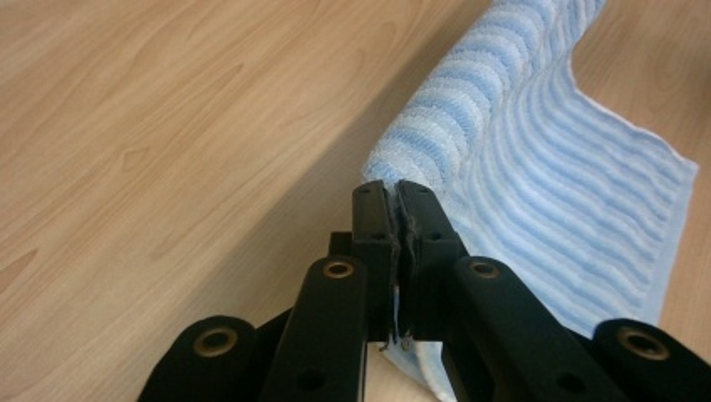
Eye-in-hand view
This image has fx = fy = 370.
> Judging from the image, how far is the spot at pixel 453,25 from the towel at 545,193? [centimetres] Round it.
~17 cm
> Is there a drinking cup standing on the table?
No, there is no cup in view.
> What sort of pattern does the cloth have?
Blue and white stripes
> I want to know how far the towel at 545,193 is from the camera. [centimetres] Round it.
~27 cm
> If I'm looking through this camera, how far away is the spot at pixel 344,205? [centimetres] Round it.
~24 cm
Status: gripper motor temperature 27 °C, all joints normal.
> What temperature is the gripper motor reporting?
The gripper motor is reporting 27 °C.
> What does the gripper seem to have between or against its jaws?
The edge of a towel
